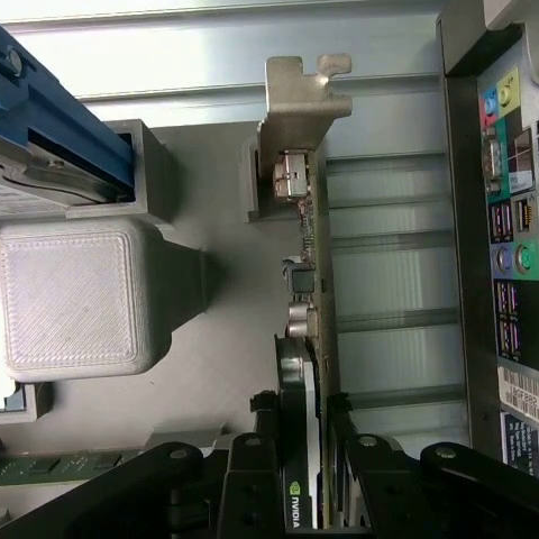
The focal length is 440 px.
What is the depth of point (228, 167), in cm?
21.7
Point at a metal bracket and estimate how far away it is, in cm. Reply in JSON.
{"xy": [303, 109], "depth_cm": 9.9}
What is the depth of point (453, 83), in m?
0.21
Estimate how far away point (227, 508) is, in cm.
7.8
